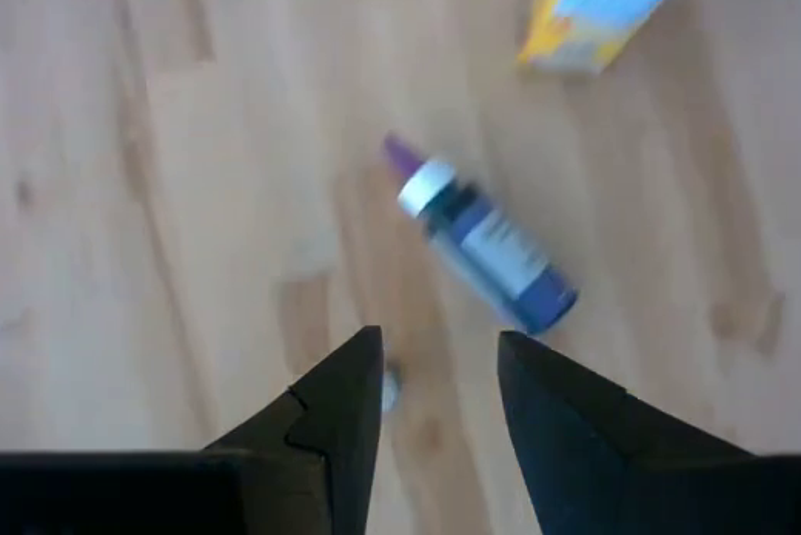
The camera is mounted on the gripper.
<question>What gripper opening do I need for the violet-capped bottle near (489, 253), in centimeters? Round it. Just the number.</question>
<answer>3</answer>
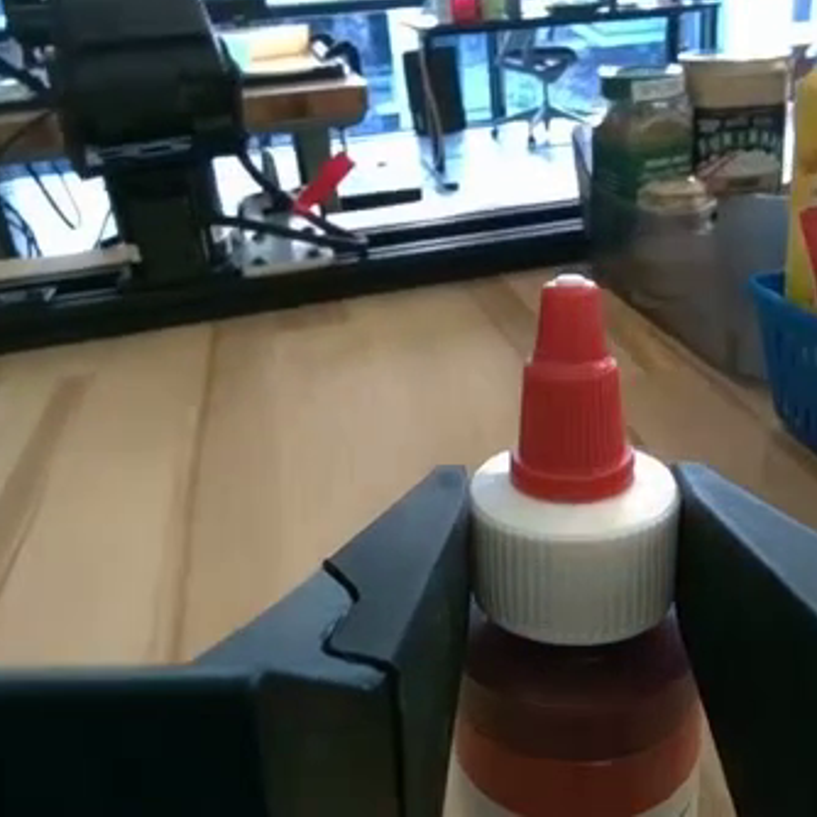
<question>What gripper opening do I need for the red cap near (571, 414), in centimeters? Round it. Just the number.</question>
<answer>1</answer>
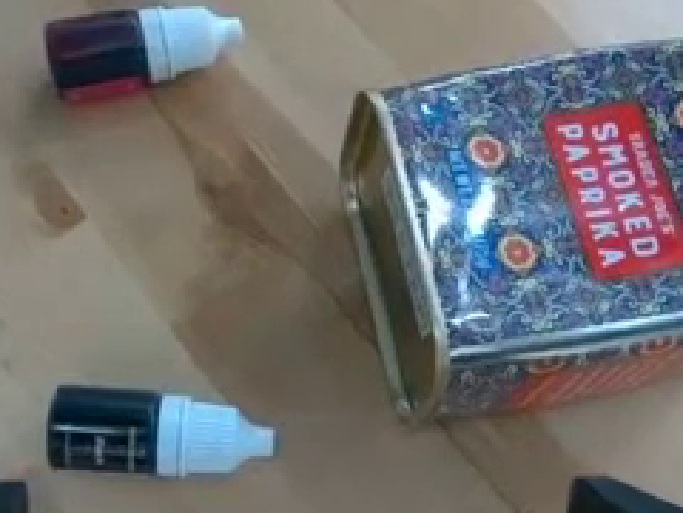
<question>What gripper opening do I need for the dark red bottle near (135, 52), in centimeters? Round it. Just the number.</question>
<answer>2</answer>
